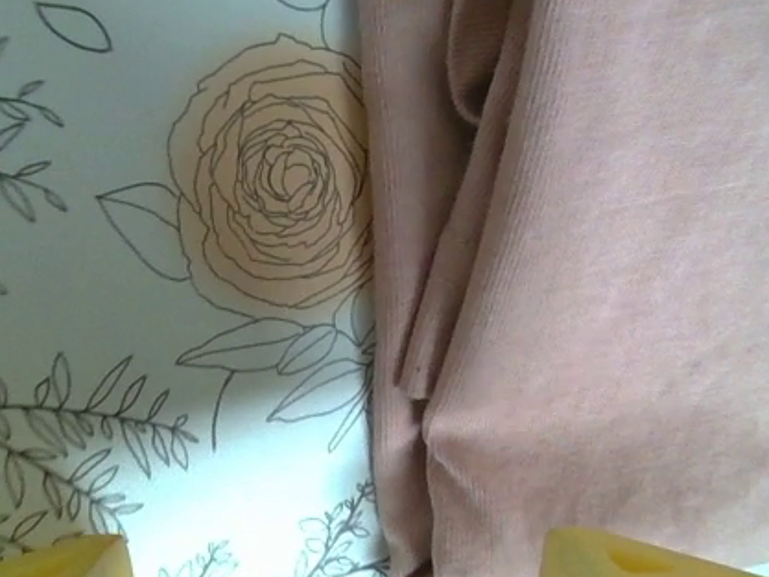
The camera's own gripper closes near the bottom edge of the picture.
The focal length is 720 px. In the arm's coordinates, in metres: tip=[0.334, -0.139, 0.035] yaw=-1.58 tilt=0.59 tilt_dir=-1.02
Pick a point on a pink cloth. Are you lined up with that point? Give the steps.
Pink cloth: at (635, 63)
Going straight down, the gripper lands at: (270, 504)
Error right in the image ≈ 0.039 m
Error up in the image ≈ 0.063 m
Image right, in the arm's axes = (cos(yaw), sin(yaw)) = (cos(-1.58), sin(-1.58)) = (-0.009, -1.000)
Image up, in the arm's axes = (-sin(yaw), cos(yaw)) = (1.000, -0.009)
Move = error right × image right + error up × image up = 0.039 × (-0.009, -1.000) + 0.063 × (1.000, -0.009) = (0.063, -0.040) m
Target = tip + move = (0.334, -0.139) + (0.063, -0.040) = (0.397, -0.179) m
Length of the move = √(0.063² + (-0.040)²) = 0.075 m
Lined up (within 0.02 m)? 0.075 ≥ 0.02, so no
